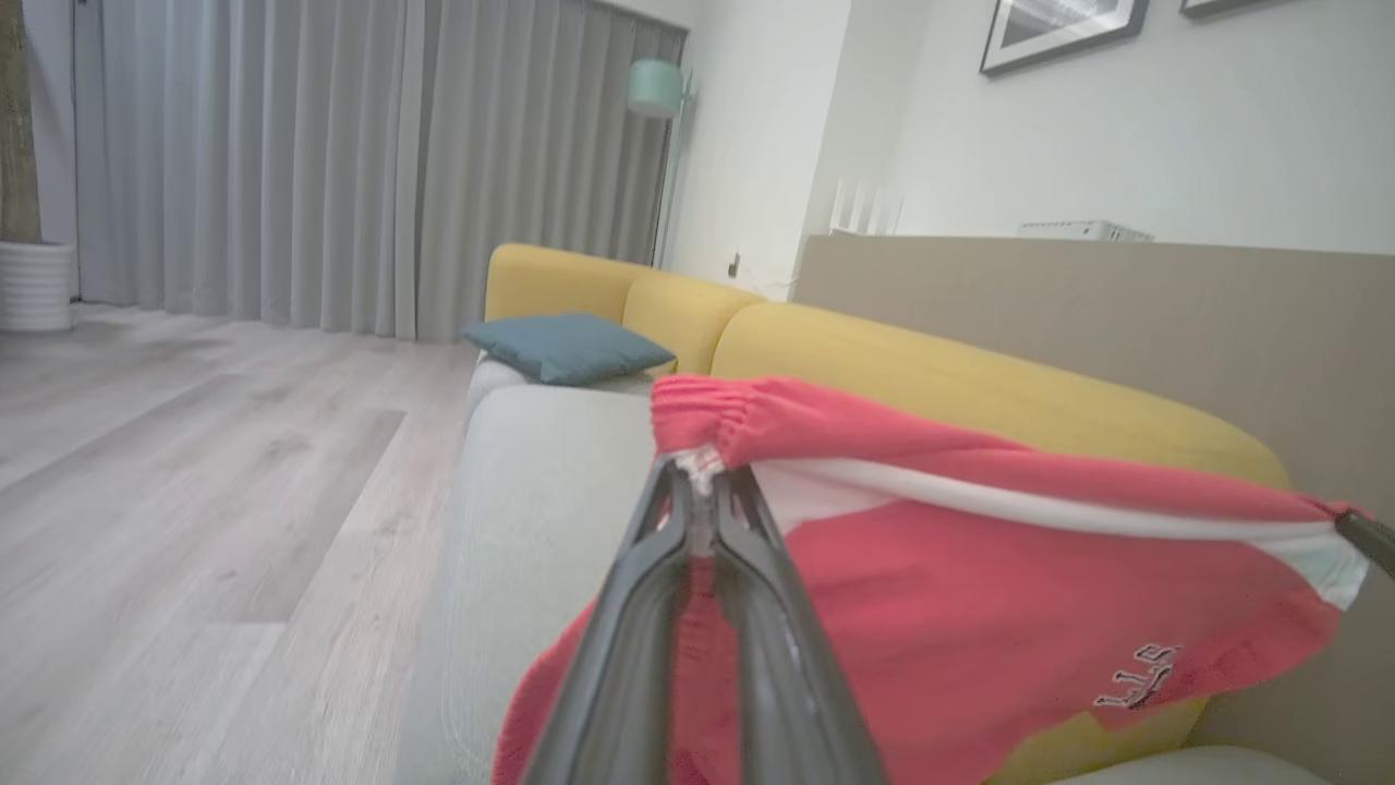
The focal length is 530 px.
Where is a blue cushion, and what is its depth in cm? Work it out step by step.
Pixel: (573, 350)
Endpoints: (483, 349), (665, 349)
Size in the image = 665 - 483 = 182 px
True size ≈ 54.2 cm
Distance = focal length · true size / size in the image = 530 · 54.2 / 182 = 157.8 cm
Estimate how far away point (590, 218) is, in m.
3.42
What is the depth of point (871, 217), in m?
1.72
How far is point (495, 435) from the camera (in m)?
1.03
